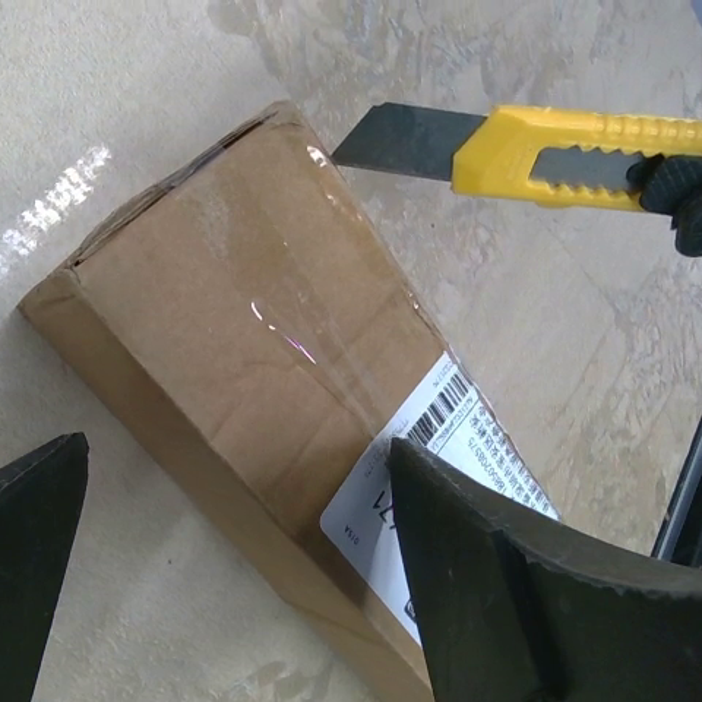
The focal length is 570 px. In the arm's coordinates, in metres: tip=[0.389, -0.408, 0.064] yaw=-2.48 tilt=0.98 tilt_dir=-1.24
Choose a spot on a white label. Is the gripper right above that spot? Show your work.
White label: pixel (443, 416)
Going straight down, the gripper lands at: (235, 449)
Offset right in the picture ≈ 0.057 m
Offset up in the picture ≈ 0.008 m
Picture right, in the arm's axes = (cos(yaw), sin(yaw)) = (cos(-2.48), sin(-2.48)) = (-0.789, -0.614)
Picture up, in the arm's axes = (-sin(yaw), cos(yaw)) = (0.614, -0.789)
Move = offset right · picture right + offset up · picture up = 0.057 · (-0.789, -0.614) + 0.008 · (0.614, -0.789) = (-0.040, -0.041) m
Target = tip + move = (0.389, -0.408) + (-0.040, -0.041) = (0.349, -0.449) m
Length of the move = √((-0.040)² + (-0.041)²) = 0.057 m
Lined up (within 0.02 m)? 0.057 ≥ 0.02, so no
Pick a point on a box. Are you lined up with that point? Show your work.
Box: pixel (239, 315)
Going straight down, the gripper lands at: (235, 449)
Offset right in the picture ≈ -0.010 m
Offset up in the picture ≈ 0.032 m
Picture right, in the arm's axes = (cos(yaw), sin(yaw)) = (cos(-2.48), sin(-2.48)) = (-0.789, -0.614)
Picture up, in the arm's axes = (-sin(yaw), cos(yaw)) = (0.614, -0.789)
Move = offset right · picture right + offset up · picture up = -0.010 · (-0.789, -0.614) + 0.032 · (0.614, -0.789) = (0.028, -0.019) m
Target = tip + move = (0.389, -0.408) + (0.028, -0.019) = (0.417, -0.427) m
Length of the move = √(0.028² + (-0.019)²) = 0.034 m
Lined up (within 0.02 m)? 0.034 ≥ 0.02, so no
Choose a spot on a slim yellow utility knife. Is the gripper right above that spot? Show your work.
Slim yellow utility knife: pixel (552, 157)
Going straight down, the gripper lands at: (235, 449)
Offset right in the picture ≈ 0.057 m
Offset up in the picture ≈ 0.071 m
Picture right, in the arm's axes = (cos(yaw), sin(yaw)) = (cos(-2.48), sin(-2.48)) = (-0.789, -0.614)
Picture up, in the arm's axes = (-sin(yaw), cos(yaw)) = (0.614, -0.789)
Move = offset right · picture right + offset up · picture up = 0.057 · (-0.789, -0.614) + 0.071 · (0.614, -0.789) = (-0.001, -0.091) m
Target = tip + move = (0.389, -0.408) + (-0.001, -0.091) = (0.388, -0.499) m
Length of the move = √((-0.001)² + (-0.091)²) = 0.091 m
Lined up (within 0.02 m)? 0.091 ≥ 0.02, so no
